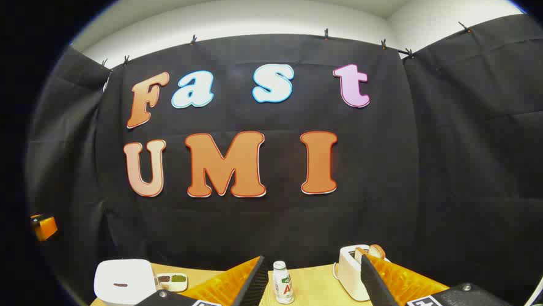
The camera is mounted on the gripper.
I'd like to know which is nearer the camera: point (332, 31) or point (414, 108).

point (414, 108)

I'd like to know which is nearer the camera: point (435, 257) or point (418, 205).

point (435, 257)

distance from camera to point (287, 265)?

81.0 cm

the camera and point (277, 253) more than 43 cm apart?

yep

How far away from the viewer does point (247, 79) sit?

91.7 cm

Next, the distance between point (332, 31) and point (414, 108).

85.6 cm

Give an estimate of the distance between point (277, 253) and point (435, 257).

80.5 cm

